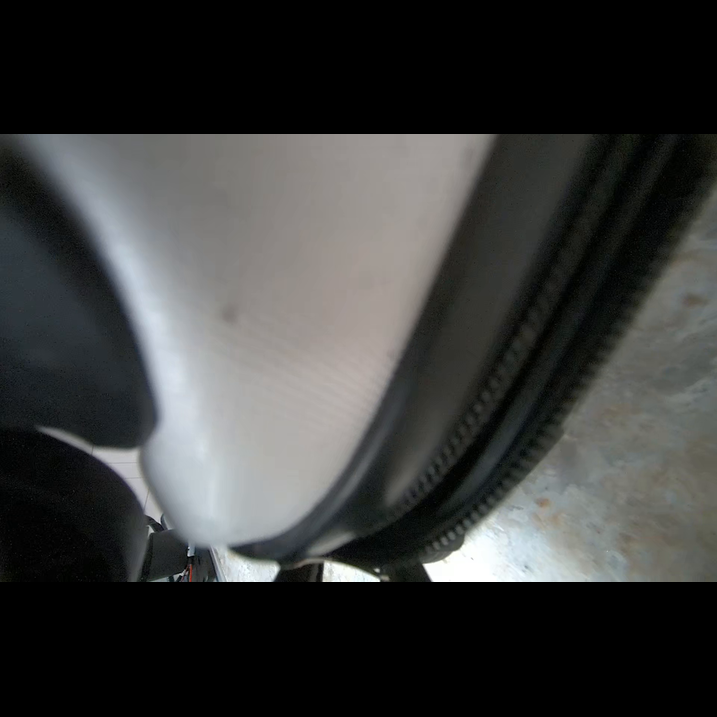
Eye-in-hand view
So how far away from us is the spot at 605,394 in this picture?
about 10.8 cm
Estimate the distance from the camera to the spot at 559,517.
about 11.2 cm
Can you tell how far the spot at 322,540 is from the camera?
about 7.6 cm
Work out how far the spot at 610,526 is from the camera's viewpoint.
about 10.0 cm
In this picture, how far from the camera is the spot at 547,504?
about 11.5 cm
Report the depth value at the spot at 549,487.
about 11.6 cm
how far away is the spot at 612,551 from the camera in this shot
about 9.9 cm
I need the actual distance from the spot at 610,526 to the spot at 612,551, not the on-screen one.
about 0.8 cm
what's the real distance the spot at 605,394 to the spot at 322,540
about 12.9 cm
